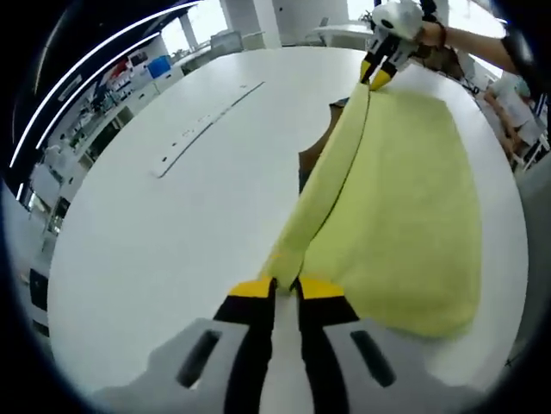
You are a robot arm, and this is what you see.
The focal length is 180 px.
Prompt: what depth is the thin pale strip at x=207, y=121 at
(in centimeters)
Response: 28.5

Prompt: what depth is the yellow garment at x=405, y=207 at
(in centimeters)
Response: 13.7

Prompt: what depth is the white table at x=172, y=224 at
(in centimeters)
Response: 17.9

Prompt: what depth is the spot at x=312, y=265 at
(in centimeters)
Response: 12.6

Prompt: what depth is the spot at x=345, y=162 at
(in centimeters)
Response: 17.7

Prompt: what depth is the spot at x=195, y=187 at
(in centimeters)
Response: 20.1

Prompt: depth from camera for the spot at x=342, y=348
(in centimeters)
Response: 4.8

